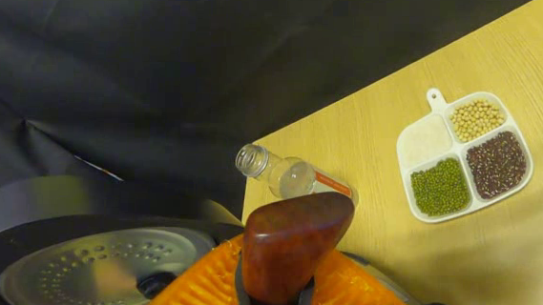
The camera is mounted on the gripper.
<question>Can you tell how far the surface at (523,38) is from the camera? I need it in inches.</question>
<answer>11.3 in.</answer>
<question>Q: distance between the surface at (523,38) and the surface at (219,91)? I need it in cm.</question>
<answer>52.6 cm.</answer>
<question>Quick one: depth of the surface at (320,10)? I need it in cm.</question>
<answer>39.9 cm.</answer>
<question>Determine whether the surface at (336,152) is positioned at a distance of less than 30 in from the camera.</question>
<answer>Yes.</answer>
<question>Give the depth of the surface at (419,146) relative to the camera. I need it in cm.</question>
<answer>35.9 cm.</answer>
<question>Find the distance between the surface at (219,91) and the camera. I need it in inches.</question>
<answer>21.7 in.</answer>
